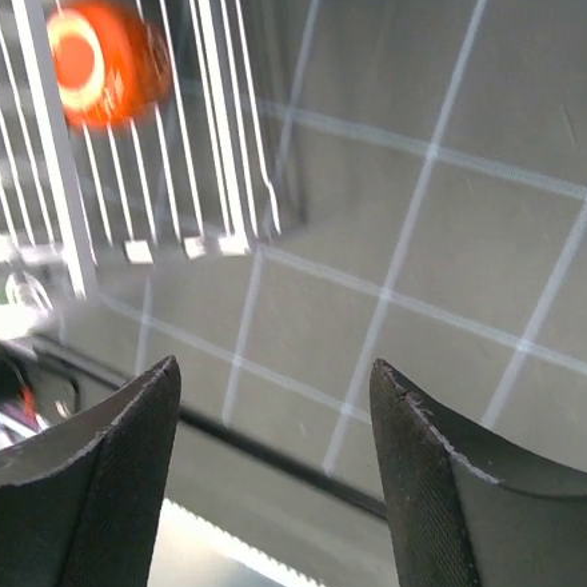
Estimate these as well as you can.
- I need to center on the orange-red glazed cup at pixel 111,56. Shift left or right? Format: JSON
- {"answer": "left"}
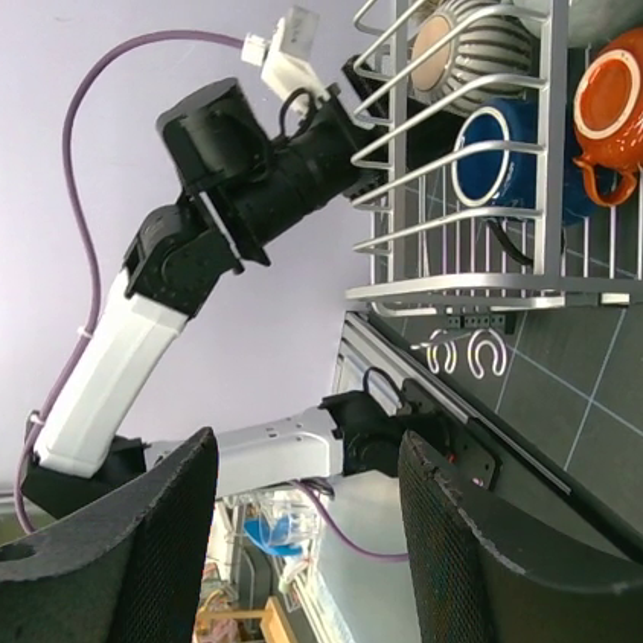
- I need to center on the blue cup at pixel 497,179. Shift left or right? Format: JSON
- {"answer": "right"}
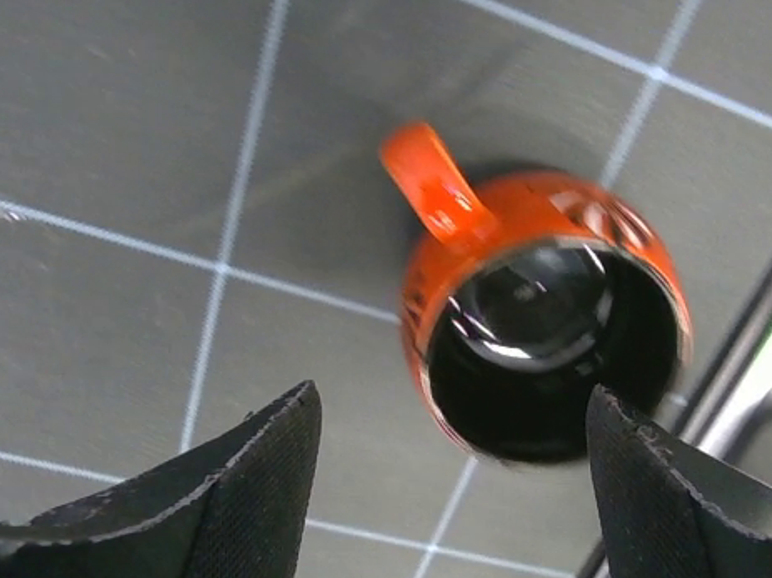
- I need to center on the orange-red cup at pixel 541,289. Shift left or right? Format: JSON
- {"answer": "right"}
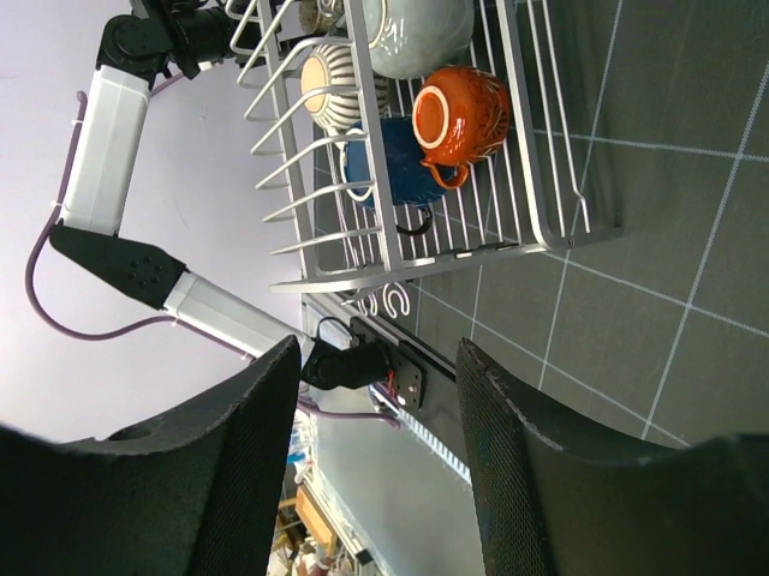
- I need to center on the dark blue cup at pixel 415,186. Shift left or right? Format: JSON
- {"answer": "right"}
